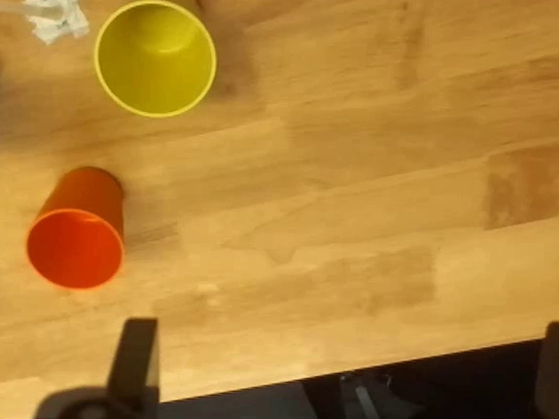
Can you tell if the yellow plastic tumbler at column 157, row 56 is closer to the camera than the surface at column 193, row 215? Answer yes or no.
yes
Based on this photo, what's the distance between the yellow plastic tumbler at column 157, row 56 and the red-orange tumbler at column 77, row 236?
16.1 centimeters
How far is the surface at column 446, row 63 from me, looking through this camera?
56.5 centimeters
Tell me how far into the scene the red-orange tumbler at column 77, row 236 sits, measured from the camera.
57.6 centimeters
